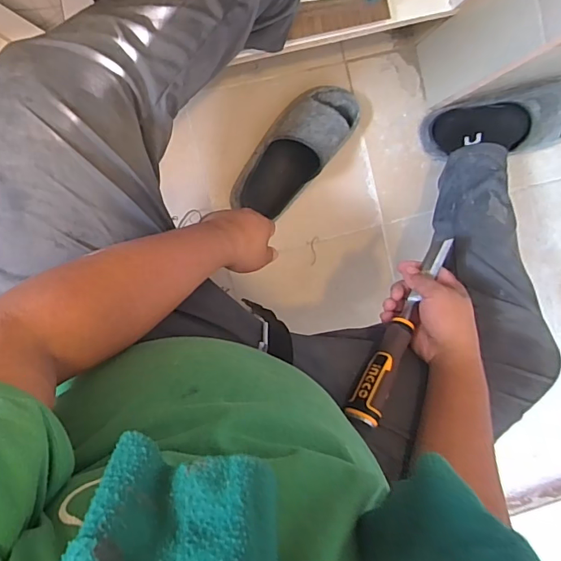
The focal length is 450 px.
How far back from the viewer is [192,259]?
0.437 metres

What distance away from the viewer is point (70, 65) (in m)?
0.405

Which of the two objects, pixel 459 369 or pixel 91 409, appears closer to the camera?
pixel 91 409

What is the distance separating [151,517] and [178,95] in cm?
44.4

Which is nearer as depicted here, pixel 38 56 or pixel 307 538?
pixel 307 538

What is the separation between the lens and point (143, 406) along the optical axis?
0.315 meters

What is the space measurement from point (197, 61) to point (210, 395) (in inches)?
14.60

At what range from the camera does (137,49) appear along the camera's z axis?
0.446 m

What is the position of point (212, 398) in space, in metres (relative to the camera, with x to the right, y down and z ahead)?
(-0.050, 0.084, 0.323)

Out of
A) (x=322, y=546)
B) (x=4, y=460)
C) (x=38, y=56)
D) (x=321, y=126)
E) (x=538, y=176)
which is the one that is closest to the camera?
(x=4, y=460)

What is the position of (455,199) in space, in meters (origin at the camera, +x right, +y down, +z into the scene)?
(0.269, -0.128, 0.746)

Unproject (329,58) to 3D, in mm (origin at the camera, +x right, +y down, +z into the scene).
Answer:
(85, -401, 829)

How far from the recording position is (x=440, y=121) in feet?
2.704

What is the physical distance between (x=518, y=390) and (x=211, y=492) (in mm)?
486

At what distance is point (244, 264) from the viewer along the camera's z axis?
518 mm

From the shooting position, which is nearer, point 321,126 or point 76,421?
point 76,421

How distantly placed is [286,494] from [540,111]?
0.807 metres

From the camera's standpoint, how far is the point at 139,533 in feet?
0.561

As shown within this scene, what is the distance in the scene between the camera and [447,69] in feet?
2.616

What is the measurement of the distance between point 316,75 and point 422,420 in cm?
61.1

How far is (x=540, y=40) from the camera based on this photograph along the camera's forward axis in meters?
0.616

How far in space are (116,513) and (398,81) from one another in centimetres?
87.3

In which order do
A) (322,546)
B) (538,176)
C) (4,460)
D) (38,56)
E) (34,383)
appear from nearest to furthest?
(4,460), (322,546), (34,383), (38,56), (538,176)
